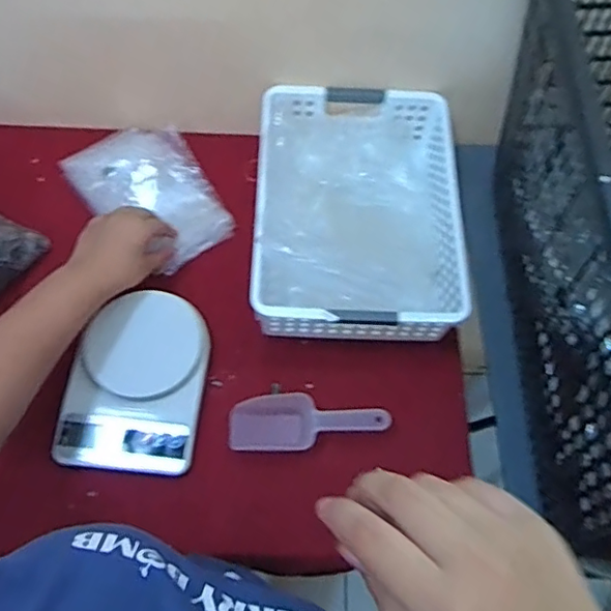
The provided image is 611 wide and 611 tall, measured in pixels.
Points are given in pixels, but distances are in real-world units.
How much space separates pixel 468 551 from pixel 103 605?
17.8 centimetres

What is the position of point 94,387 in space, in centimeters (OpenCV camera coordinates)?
(-20.3, 7.9, 57.7)

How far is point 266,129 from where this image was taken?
0.65 meters

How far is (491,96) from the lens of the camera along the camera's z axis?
725mm

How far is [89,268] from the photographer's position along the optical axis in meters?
0.56

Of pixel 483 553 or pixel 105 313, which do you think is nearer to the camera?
pixel 483 553

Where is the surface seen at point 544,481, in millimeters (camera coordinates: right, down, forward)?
(213, 157, 534)

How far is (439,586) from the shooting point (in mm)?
219

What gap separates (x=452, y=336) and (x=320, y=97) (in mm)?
312

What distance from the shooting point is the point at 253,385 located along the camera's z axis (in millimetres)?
618

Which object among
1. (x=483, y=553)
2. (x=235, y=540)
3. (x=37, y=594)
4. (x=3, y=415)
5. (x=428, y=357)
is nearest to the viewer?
(x=483, y=553)

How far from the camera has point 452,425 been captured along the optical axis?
604mm

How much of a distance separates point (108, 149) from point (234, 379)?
0.31 m

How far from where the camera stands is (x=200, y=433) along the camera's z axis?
1.924 ft

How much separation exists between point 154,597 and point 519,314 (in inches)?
16.64

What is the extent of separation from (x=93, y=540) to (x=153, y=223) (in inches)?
13.61

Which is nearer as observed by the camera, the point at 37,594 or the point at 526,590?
the point at 526,590

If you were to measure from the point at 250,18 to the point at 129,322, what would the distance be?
0.38 m

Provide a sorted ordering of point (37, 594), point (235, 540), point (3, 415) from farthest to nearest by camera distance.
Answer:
point (235, 540), point (3, 415), point (37, 594)

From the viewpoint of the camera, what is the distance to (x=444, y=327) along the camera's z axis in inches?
24.57

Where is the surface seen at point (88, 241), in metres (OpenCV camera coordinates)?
(-0.212, -0.062, 0.585)

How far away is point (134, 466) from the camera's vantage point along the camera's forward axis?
0.57 m

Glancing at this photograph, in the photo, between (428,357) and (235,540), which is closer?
(235,540)
